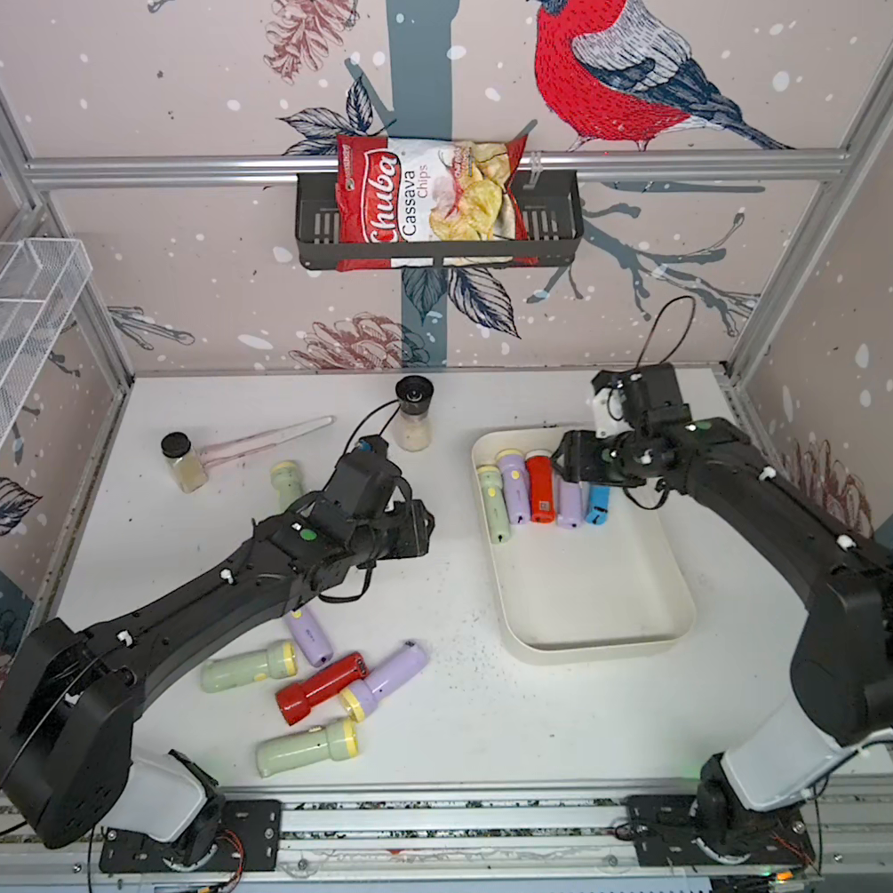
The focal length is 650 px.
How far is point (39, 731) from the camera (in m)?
0.416
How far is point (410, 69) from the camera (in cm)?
88.5
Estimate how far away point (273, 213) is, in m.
1.022
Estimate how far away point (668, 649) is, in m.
0.882
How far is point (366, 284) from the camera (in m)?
1.148
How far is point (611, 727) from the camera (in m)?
0.836
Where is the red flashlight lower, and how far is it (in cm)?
(297, 701), 81.3 cm
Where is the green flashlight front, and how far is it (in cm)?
(338, 739), 78.1 cm
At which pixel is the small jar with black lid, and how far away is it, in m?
(192, 475), 1.046 m
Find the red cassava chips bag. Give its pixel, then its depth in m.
(388, 188), 0.886 m
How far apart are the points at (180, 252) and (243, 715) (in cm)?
73.0
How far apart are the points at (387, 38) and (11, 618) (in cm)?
96.5
